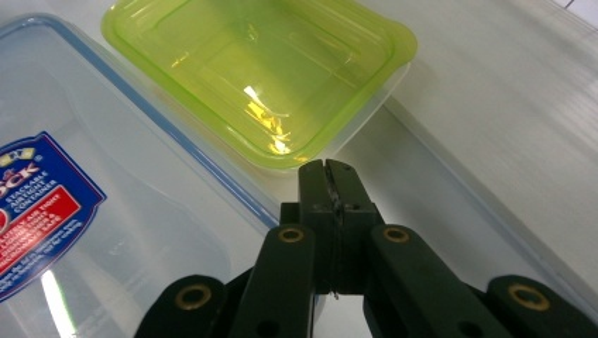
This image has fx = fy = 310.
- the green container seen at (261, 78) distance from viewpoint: 0.219m
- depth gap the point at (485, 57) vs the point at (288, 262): 0.140m
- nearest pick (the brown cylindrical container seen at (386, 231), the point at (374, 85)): not visible
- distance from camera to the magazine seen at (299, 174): no magazine visible
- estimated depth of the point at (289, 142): 0.198m
